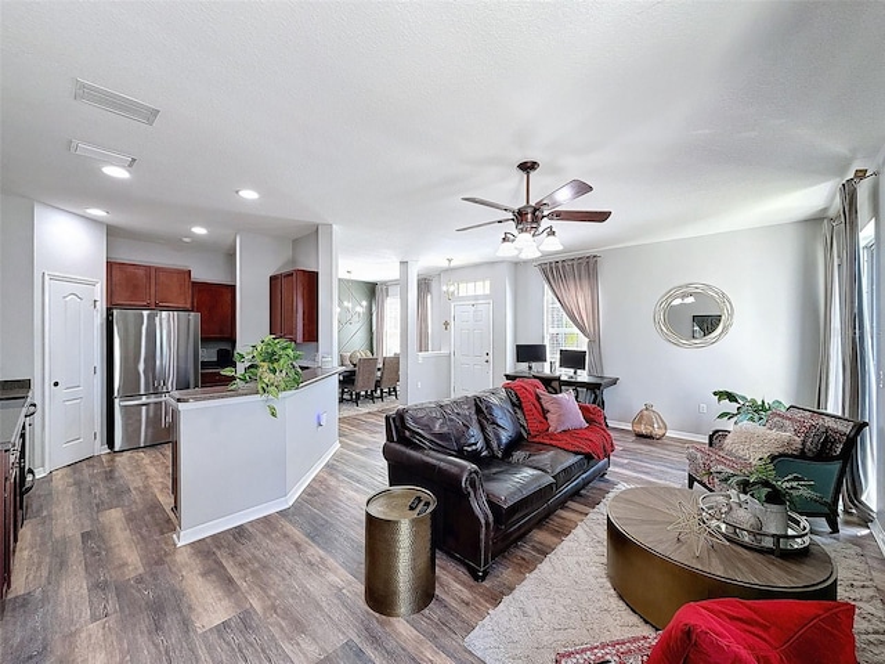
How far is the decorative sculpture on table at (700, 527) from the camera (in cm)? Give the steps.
Edge pixels: (678, 502), (713, 547)
Physical size: about 29.6 cm
Size in the image = sqrt((713 - 678)^2 + (547 - 502)^2) = 57 px
Focal length: about 370 px
Depth = focal length * physical size / size in the image = 370 * 29.6 / 57 = 192.1 cm
